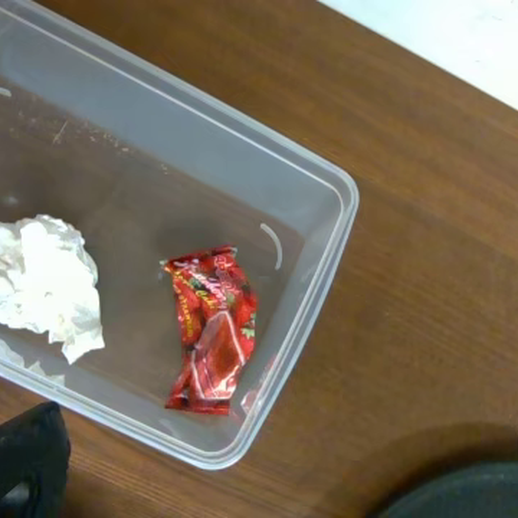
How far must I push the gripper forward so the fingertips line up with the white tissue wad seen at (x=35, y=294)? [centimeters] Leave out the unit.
18.6

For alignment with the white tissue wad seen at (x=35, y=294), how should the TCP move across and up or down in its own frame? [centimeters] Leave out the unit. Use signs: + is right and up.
-16.8, -7.8

